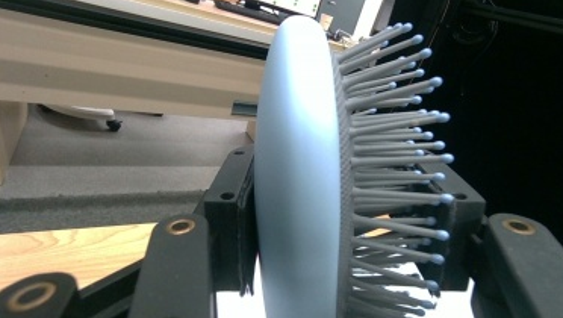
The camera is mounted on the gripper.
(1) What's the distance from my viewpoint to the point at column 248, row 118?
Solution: About 148.8 cm.
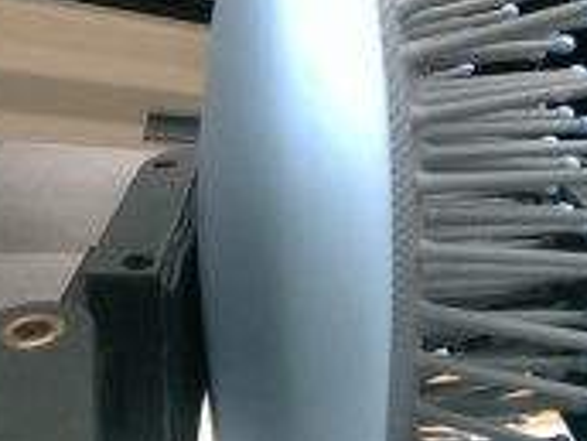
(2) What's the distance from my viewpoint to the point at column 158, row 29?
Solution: About 133.3 cm.
